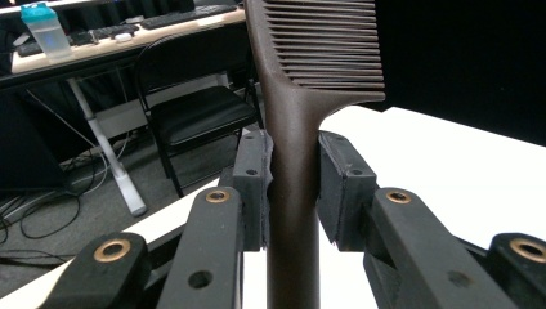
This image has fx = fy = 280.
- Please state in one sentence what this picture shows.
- The picture shows a dark brown comb held upright between the two black jaws of a gripper above a white surface.
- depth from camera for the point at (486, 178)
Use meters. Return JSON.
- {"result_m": 0.38}
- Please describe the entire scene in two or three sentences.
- In the foreground, a pair of black gripper jaws grasps the handle of a dark brown comb over a white tabletop. Behind it, to the left, there is a black folding chair beside a desk that holds keyboards and a clear bottle with a blue lid. Cables lie on the grey floor beneath the desk.
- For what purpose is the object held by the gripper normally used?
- Combing or detangling hair
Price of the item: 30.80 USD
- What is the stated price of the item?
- The stated price of the item is 30.80 USD.
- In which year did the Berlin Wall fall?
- The Berlin Wall fell in 1989.
